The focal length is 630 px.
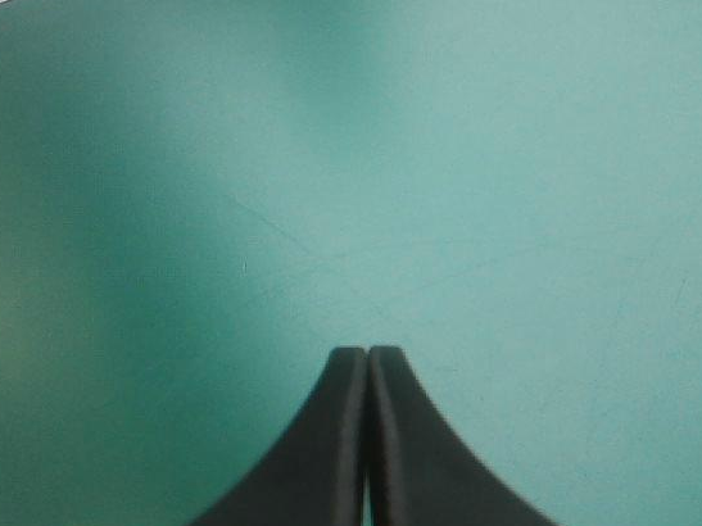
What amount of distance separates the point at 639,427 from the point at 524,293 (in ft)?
0.352

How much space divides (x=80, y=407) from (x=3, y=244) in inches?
5.22

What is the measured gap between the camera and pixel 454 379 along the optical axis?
1.361 ft

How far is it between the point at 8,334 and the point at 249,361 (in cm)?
16.2

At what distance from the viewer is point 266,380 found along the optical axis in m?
0.419

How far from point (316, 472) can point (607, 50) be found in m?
0.503

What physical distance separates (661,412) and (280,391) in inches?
9.52

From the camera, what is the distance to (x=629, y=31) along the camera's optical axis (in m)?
0.498

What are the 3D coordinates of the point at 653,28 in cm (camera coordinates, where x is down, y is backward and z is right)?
(-18.8, -49.8, 24.3)

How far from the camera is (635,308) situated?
0.427m

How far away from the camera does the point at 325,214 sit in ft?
1.489

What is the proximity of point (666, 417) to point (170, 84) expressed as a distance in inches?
16.66

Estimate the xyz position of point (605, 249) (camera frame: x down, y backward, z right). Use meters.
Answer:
(-0.010, -0.441, 0.177)

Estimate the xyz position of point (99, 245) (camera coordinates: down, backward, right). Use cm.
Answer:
(-1.3, -45.1, -17.6)

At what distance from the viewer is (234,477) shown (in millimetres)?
401

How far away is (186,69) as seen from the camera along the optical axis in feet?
1.629

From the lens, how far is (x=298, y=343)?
0.426 metres

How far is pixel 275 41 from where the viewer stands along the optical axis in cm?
50.3
